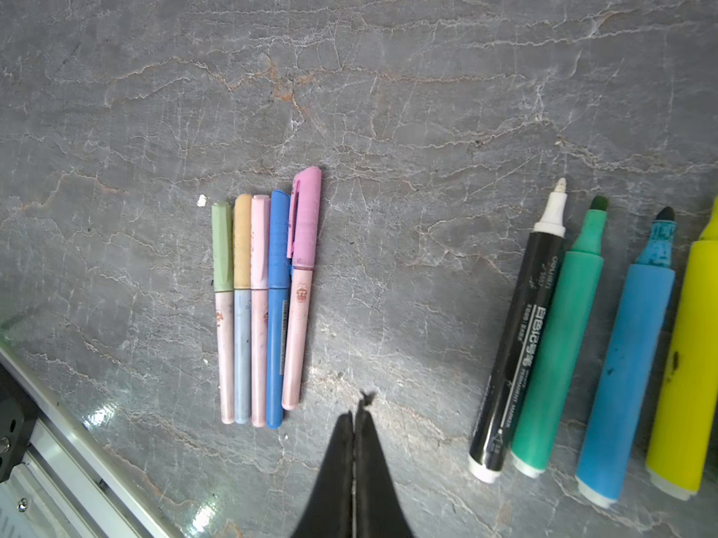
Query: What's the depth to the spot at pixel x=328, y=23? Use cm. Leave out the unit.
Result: 19.5
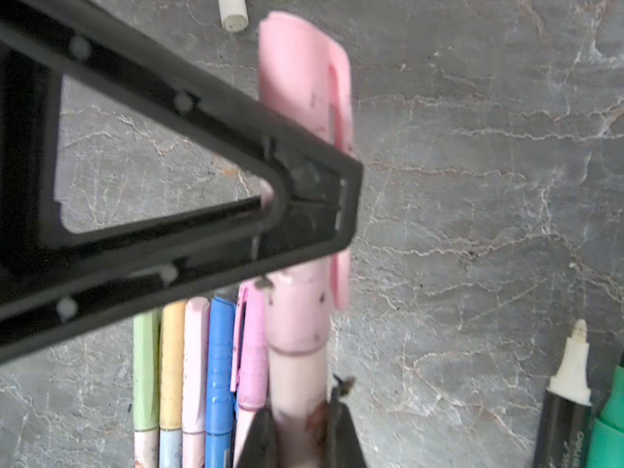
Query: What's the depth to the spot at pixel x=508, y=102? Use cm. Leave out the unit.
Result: 19.0
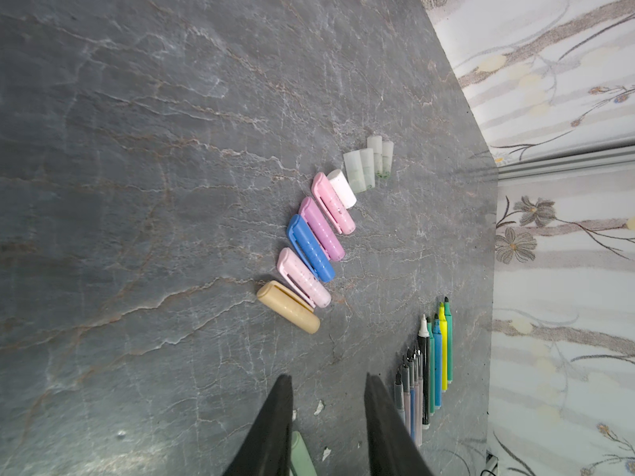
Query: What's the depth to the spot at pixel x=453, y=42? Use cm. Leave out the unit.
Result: 46.5
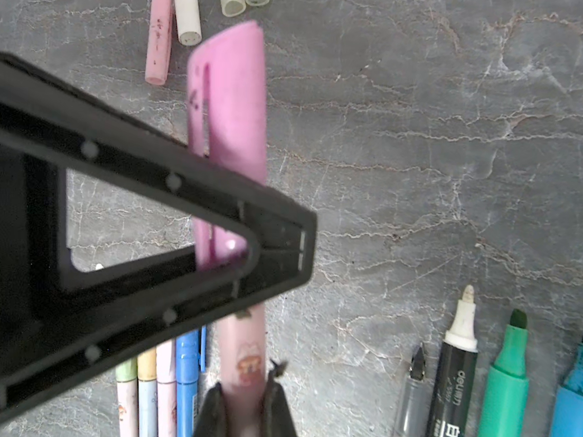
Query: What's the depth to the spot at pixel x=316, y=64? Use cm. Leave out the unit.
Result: 21.3
